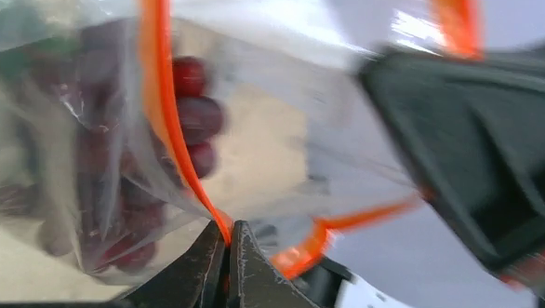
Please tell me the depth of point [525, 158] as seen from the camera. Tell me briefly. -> It's 133 mm away.
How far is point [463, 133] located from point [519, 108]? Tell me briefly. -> Looks like 18 mm.
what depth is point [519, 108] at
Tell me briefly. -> Point [519, 108] sits about 124 mm away.
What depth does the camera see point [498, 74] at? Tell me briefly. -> The camera is 116 mm from point [498, 74].
